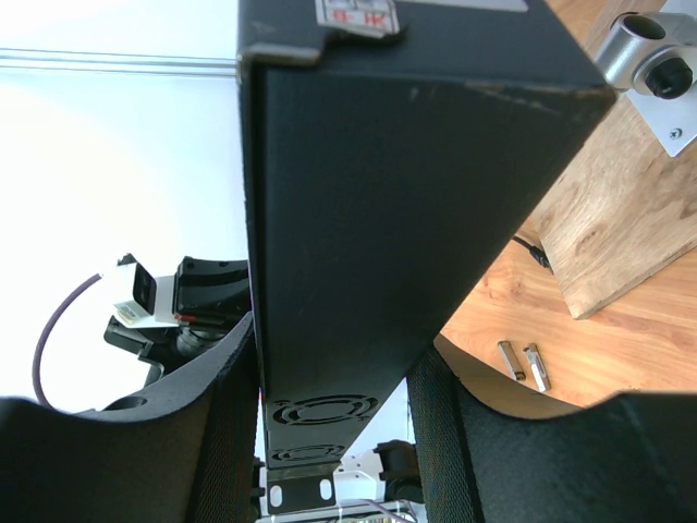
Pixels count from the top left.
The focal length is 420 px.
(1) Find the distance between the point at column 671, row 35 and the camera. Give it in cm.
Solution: 26.4cm
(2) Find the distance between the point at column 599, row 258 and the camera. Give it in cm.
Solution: 38.6cm
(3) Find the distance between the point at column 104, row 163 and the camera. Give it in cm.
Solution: 89.0cm
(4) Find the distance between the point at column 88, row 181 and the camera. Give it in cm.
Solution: 88.6cm
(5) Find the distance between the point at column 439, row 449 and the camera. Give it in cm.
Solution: 8.9cm
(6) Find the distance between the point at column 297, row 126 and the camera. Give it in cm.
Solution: 5.1cm
